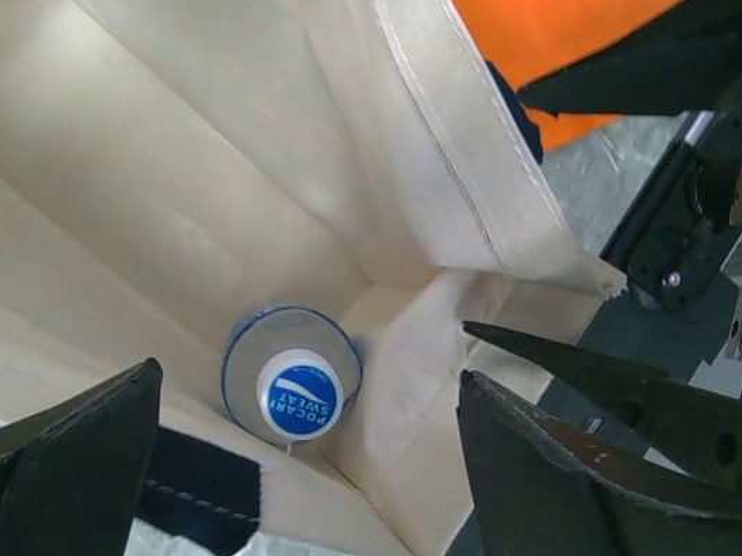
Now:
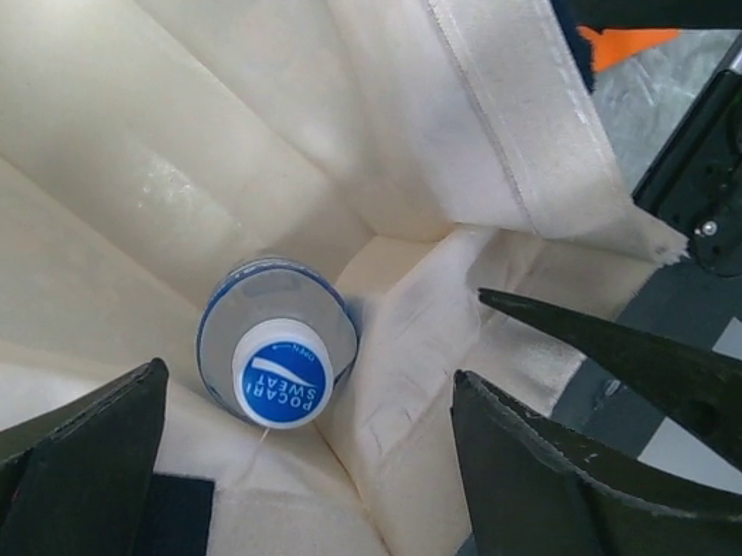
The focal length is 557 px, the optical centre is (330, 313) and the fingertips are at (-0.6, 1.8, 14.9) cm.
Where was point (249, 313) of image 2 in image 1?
[270, 344]
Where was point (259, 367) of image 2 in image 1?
[282, 386]
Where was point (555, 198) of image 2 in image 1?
[519, 245]
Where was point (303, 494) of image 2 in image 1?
[325, 493]
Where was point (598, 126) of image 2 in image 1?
[547, 188]
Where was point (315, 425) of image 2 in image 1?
[323, 449]
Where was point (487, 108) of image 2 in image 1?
[461, 174]
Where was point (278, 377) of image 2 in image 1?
[297, 395]
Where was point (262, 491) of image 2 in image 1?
[293, 484]
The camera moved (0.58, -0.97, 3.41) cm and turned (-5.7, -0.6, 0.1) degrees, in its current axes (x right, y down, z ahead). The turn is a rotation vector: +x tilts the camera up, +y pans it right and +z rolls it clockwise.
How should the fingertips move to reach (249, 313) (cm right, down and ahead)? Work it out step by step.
In image 1: (270, 344)
Lens distortion: small
With the camera's turn undone = (270, 344) rotated by (5.7, 0.6, -0.1) degrees = (276, 289)
Disparity in x = 276 - 249 = 27 px
Pixels from centre = 276 - 330 = -54 px
Depth = (focal length * move right - pixels from centre * move ahead) / disparity = (557 * 0.58 - (-54) * 3.41) / 27 = (323.06 - (-184.14)) / 27 = 507.2 / 27 = 18.8 cm
Right of the camera = (x - centre x) * depth / focal length = (249 - 330) * 18.8 / 557 = -2.7 cm
Down from the camera = (y - centre y) * depth / focal length = (313 - 313) * 18.8 / 557 = 0.0 cm
Offset = (right, down, depth) - fingertips = (-2.7, 0.0, 18.8) - (-0.6, 1.8, 14.9) = (-2.1, -1.8, 3.9) cm
If I closed now, would that point be between the fingertips? no
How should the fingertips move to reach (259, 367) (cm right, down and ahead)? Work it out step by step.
In image 1: (282, 386)
Lens distortion: small
With the camera's turn undone = (282, 386) rotated by (5.7, 0.6, -0.1) degrees = (288, 330)
Disparity in y = 330 - 367 = -37 px
Pixels from centre = 330 - 313 = 17 px
Depth = (focal length * move down - pixels from centre * move ahead) / disparity = (557 * (-0.97) - 17 * 3.41) / (-37) = (-540.29 - 57.97) / (-37) = -598.26 / (-37) = 16.2 cm
Right of the camera = (x - centre x) * depth / focal length = (259 - 330) * 16.2 / 557 = -2.1 cm
Down from the camera = (y - centre y) * depth / focal length = (367 - 313) * 16.2 / 557 = 1.6 cm
Offset = (right, down, depth) - fingertips = (-2.1, 1.6, 16.2) - (-0.6, 1.8, 14.9) = (-1.5, -0.2, 1.3) cm
If I closed now, would that point be between the fingertips? maybe
